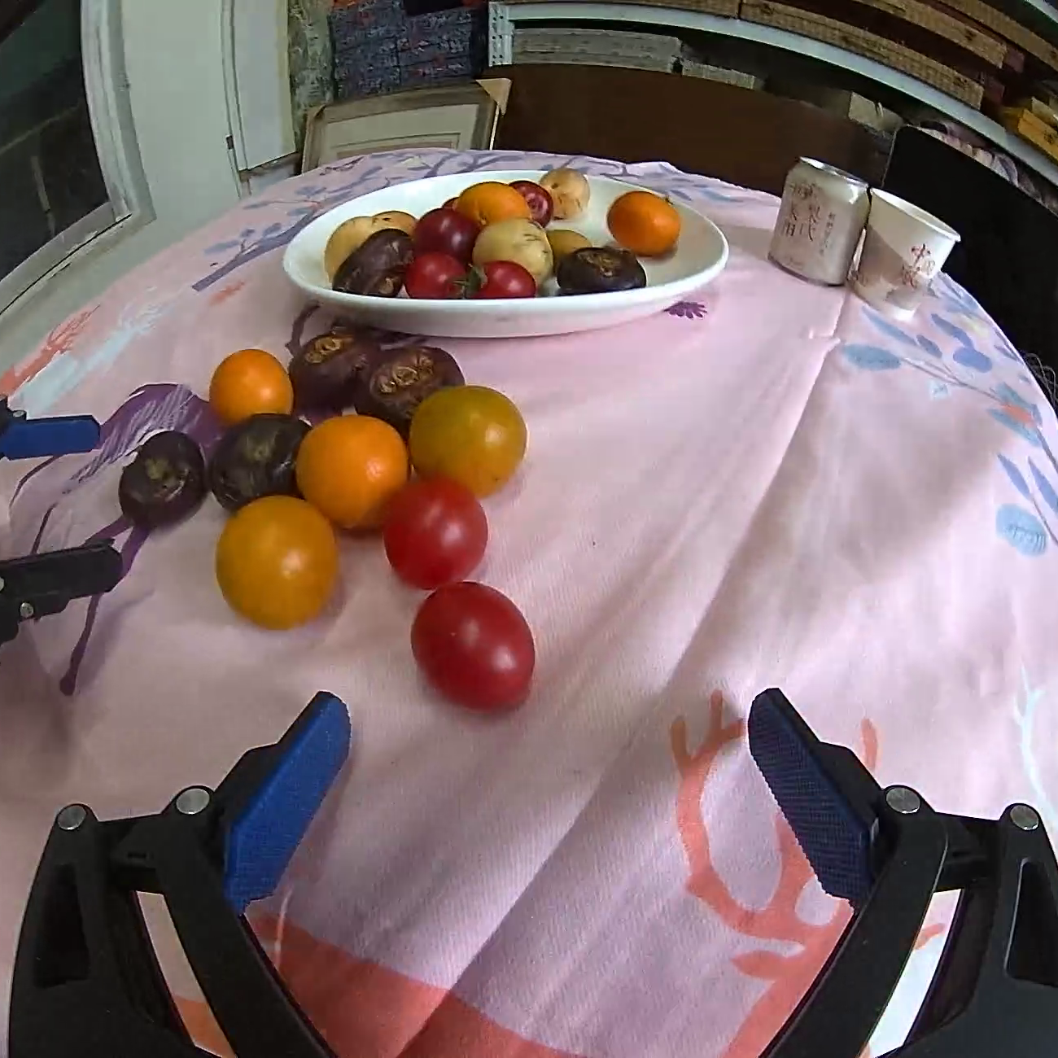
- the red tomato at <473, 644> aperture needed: 3.0cm
